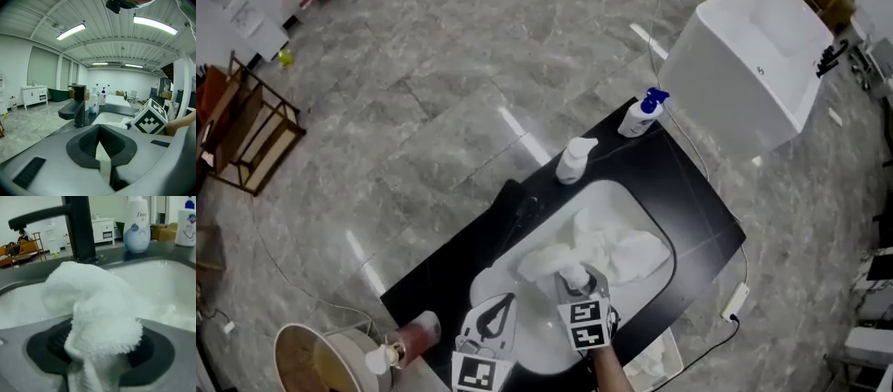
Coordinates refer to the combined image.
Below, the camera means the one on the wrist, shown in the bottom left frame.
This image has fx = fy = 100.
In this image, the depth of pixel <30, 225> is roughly seven feet.
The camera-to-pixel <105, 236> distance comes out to eight feet.
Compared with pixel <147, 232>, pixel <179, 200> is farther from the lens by six feet.
